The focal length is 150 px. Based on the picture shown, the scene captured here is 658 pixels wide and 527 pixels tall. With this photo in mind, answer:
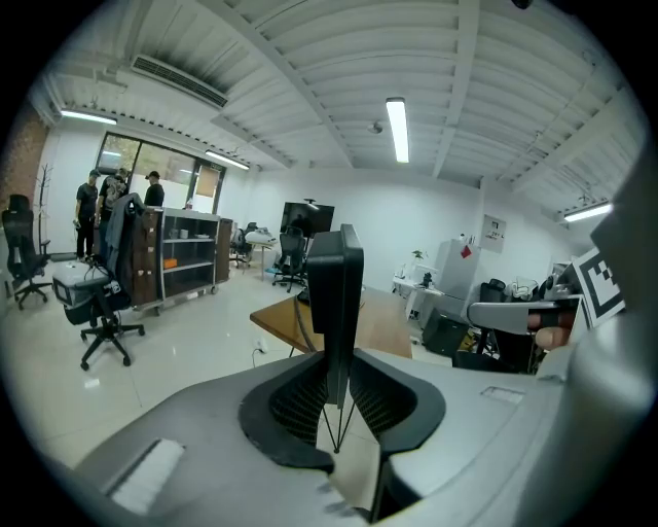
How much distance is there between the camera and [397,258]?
261.6 cm

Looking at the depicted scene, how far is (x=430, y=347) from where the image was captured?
1547 millimetres

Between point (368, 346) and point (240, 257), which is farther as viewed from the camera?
point (240, 257)

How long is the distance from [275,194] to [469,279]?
14.336 ft

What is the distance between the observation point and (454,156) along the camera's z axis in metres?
1.727

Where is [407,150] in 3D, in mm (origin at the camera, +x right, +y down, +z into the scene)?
(956, -1438, 1563)

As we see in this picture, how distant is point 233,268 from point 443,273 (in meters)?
3.842

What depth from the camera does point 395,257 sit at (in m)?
2.631

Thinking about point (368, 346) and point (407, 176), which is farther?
point (407, 176)

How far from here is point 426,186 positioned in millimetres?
2334

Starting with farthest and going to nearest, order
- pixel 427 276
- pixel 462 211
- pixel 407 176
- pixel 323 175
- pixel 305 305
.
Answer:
1. pixel 323 175
2. pixel 407 176
3. pixel 462 211
4. pixel 427 276
5. pixel 305 305

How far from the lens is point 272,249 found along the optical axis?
3.485 metres

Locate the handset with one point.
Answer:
[338,300]

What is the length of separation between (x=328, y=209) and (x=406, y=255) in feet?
5.370

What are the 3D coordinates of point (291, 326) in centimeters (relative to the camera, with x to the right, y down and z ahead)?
(-13.5, 20.9, 50.0)

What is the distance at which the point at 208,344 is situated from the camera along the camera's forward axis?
102.3cm

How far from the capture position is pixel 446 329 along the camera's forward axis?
4.819 ft

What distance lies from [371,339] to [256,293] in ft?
6.913
